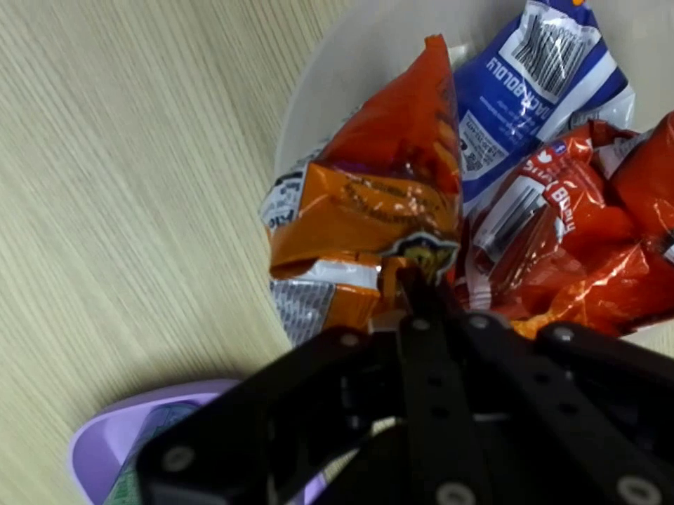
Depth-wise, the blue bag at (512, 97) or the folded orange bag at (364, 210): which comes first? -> folded orange bag
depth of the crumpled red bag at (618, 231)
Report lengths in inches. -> 7.5
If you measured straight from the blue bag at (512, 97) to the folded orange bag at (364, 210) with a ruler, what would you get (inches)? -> 4.9
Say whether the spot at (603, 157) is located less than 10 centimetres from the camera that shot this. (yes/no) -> no
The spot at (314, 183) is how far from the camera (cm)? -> 15.6
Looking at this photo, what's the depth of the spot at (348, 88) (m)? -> 0.271
